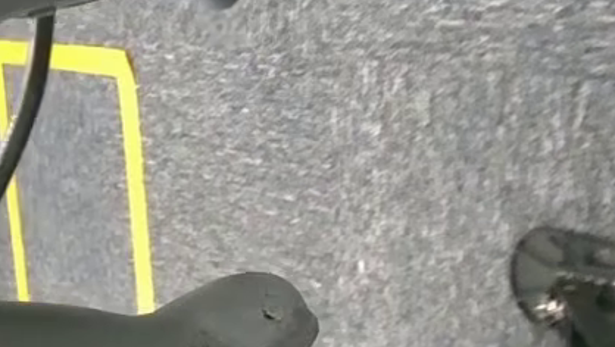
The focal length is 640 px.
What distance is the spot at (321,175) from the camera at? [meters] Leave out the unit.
0.395

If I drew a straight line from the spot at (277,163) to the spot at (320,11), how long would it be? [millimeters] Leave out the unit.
105

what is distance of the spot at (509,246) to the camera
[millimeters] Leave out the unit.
330

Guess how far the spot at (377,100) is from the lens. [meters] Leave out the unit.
0.356

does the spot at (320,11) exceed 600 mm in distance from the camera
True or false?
false

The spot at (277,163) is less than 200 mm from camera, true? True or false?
false

